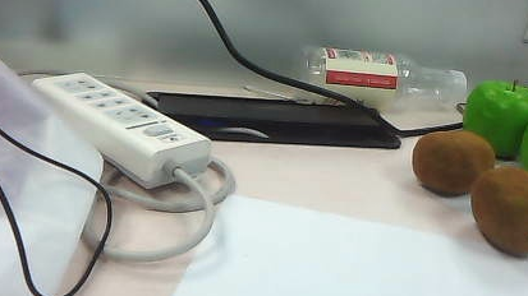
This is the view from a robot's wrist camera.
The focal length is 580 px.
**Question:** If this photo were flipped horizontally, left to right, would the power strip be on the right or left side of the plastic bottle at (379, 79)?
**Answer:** Right.

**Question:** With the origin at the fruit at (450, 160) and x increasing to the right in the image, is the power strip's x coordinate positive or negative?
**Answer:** Negative.

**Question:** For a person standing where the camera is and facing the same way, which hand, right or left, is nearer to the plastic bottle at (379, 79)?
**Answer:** Right.

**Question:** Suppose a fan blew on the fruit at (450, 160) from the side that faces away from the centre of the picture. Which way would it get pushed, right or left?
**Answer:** Left.

